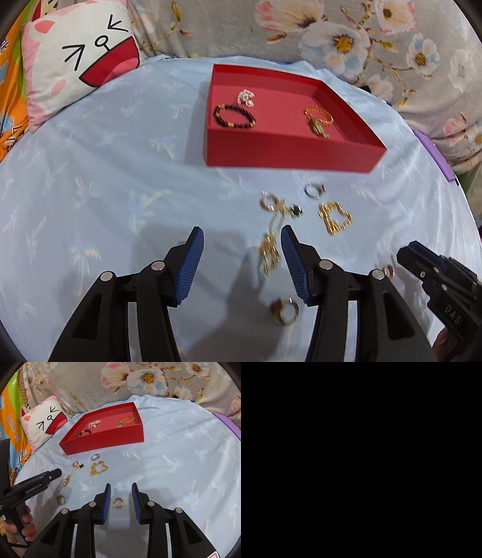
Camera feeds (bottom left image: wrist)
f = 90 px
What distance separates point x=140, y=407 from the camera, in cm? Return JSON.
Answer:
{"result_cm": 36.8}
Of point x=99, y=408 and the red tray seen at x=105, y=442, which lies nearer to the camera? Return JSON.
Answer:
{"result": "red tray seen at x=105, y=442"}
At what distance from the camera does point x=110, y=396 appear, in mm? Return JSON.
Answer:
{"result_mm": 466}
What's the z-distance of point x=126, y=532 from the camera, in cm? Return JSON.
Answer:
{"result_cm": 10.4}
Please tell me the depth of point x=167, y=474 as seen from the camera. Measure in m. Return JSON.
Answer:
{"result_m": 0.150}
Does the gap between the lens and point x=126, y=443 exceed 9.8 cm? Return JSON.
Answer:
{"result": true}
